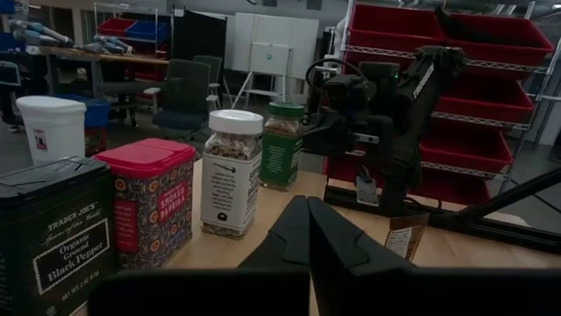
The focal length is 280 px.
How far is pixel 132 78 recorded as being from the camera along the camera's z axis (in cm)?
361.2

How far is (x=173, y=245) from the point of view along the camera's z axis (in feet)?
0.698

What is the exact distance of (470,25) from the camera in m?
1.656

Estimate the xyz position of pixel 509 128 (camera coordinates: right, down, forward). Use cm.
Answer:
(145.7, -20.4, 179.9)

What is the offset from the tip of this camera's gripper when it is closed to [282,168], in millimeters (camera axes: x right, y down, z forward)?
(-10, -9, 269)

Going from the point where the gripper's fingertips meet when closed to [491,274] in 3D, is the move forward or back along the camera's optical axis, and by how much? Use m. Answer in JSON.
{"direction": "back", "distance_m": 0.074}

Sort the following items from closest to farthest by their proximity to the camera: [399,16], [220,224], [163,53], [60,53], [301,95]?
[220,224]
[399,16]
[60,53]
[163,53]
[301,95]

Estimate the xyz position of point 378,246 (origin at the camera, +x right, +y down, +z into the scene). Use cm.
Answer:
(2.3, 2.0, 6.7)

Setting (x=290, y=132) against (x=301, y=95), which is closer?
(x=290, y=132)

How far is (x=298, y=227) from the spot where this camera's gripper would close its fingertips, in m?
0.032

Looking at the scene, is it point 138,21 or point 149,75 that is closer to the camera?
point 149,75

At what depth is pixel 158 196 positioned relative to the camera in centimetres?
18.3

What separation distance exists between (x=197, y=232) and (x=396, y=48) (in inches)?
73.31

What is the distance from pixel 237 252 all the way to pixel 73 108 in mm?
2586

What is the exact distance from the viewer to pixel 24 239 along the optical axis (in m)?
0.127

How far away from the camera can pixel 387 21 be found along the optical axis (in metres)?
1.829

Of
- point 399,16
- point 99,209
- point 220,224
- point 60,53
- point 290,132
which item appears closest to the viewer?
point 99,209

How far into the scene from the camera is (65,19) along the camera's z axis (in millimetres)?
4889

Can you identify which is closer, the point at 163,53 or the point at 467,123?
the point at 467,123

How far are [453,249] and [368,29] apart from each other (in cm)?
166.4

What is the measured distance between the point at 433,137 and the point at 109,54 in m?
3.238

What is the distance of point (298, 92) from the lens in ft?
17.362

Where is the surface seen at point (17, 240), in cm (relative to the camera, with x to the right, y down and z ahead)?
(-11.8, 3.5, 12.5)

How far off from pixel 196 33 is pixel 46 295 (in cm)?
501.4

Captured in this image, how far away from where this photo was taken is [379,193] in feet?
2.409

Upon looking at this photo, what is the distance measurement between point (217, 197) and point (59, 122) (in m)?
2.564

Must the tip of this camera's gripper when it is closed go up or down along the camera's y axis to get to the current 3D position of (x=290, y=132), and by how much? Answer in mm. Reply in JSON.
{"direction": "up", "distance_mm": 55}
